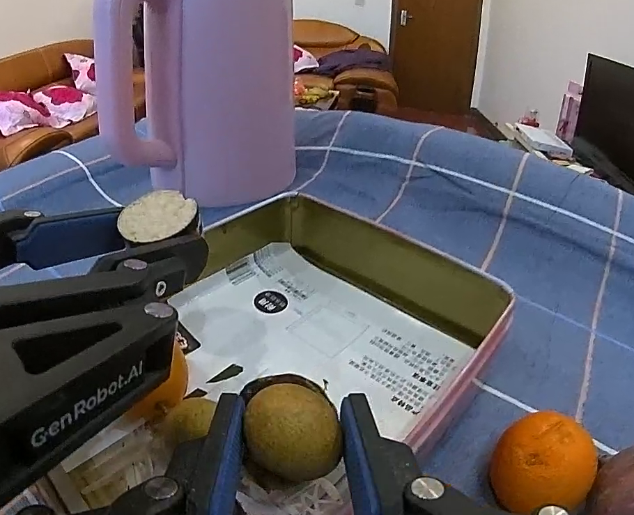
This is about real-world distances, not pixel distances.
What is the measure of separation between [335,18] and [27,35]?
2687mm

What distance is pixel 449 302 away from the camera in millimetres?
214

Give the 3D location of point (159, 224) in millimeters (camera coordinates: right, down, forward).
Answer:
(-59, -13, 154)

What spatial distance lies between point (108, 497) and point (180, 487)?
0.094 m

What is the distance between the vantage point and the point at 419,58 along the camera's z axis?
3.754 m

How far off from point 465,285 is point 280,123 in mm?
219

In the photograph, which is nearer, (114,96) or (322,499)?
(322,499)

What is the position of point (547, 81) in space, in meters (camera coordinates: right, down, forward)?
(1.517, -1.176, 2.353)

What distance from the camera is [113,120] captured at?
260mm

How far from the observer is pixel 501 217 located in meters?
0.307

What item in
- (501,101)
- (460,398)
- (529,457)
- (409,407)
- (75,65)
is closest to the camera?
(529,457)

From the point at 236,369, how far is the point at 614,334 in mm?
239

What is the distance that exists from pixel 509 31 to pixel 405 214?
3.551 m

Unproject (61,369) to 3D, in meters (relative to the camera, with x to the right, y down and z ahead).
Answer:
(-0.045, 0.019, 0.064)

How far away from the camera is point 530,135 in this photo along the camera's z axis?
5.979 ft

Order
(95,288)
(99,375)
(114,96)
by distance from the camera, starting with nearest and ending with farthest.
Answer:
(99,375) < (95,288) < (114,96)

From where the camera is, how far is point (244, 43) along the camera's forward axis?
289 mm

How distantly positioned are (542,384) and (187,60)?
1.024ft

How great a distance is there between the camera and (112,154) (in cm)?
27.8

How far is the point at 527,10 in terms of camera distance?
8.293 feet

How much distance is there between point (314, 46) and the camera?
3323 mm

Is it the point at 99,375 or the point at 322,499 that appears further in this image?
the point at 322,499

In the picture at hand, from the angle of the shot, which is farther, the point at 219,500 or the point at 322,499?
the point at 322,499
